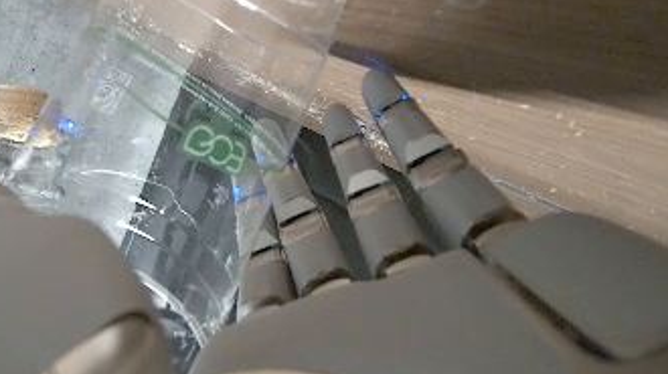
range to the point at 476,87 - 16 cm
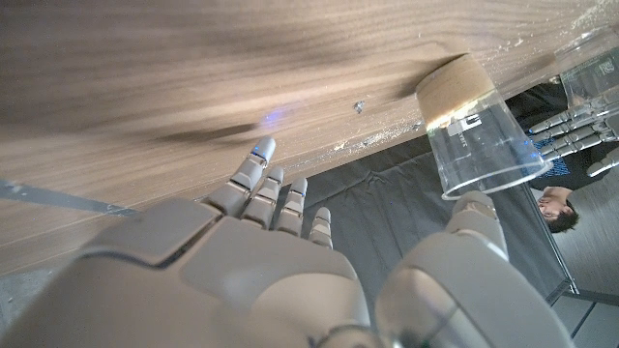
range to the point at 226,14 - 8 cm
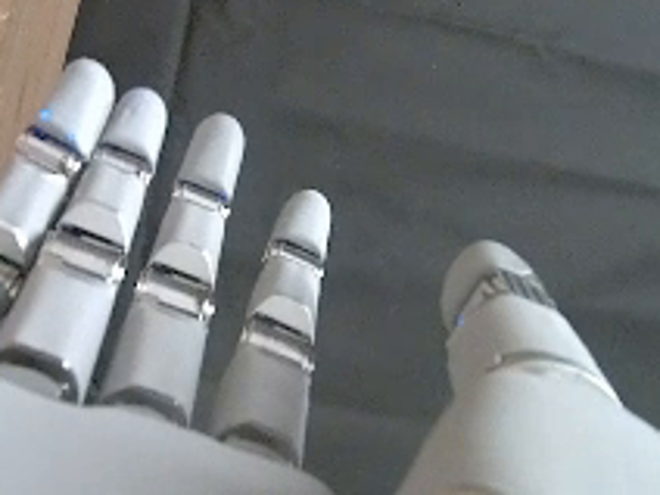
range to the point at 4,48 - 34 cm
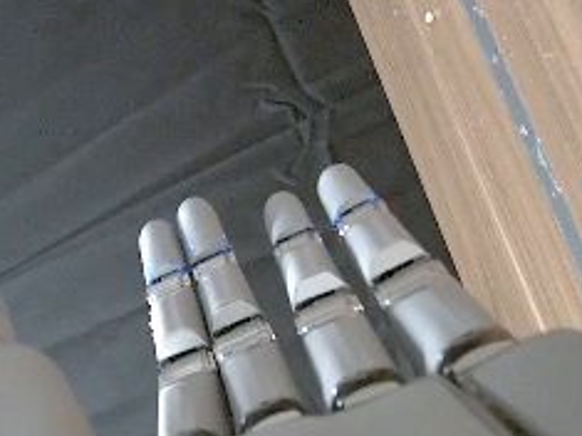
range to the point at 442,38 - 38 cm
